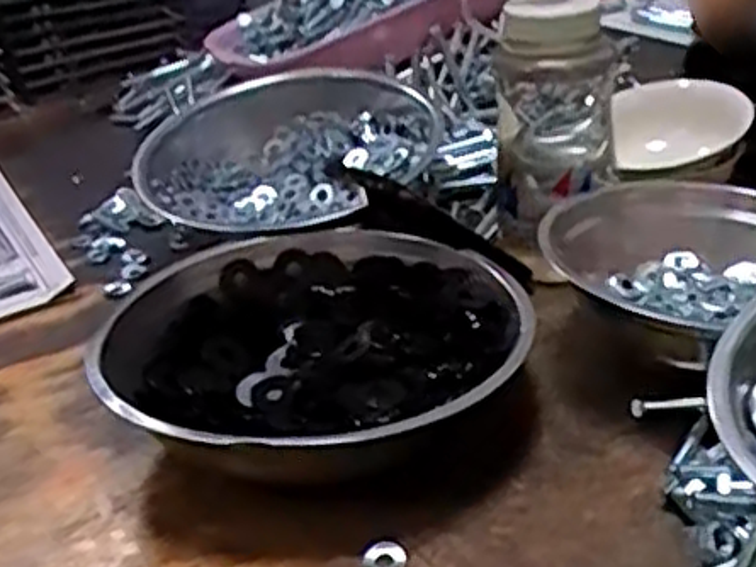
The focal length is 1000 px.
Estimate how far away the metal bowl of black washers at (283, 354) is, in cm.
63.3
